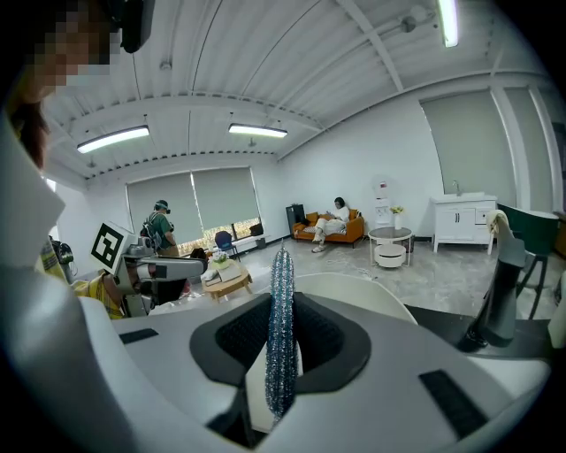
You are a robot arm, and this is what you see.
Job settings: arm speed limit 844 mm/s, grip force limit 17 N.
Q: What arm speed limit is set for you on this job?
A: My arm speed limit is 844 mm/s.
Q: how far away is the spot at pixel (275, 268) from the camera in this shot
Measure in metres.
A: 0.11
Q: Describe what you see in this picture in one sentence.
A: A glittery, silver-blue elongated object is held upright between the gripper's dark jaws in a bright white room, where one person sits on an orange sofa and another stands near the windows.
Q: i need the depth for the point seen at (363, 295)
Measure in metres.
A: 0.23
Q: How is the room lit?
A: Brightly, with ceiling tube lights on
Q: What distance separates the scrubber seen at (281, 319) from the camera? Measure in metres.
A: 0.08
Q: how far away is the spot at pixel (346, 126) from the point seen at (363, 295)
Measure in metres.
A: 3.25
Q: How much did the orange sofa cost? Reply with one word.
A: Unknown
